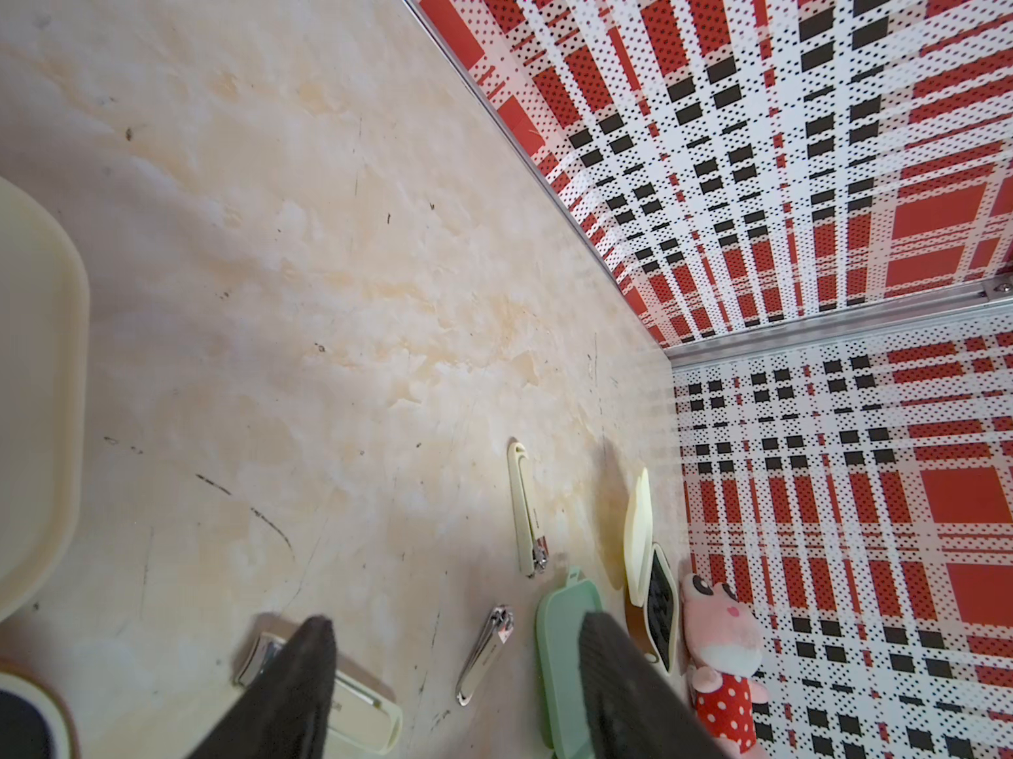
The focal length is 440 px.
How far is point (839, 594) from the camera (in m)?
0.64
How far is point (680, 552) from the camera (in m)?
0.66
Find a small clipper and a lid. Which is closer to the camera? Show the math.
Small clipper: pixel (499, 625), depth ≈ 27.4 cm
Lid: pixel (635, 513), depth ≈ 39.9 cm
Compare the depths: 27.4 < 39.9
Closer: small clipper
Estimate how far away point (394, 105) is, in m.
0.28
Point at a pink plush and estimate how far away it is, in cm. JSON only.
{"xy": [722, 627], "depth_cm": 56.1}
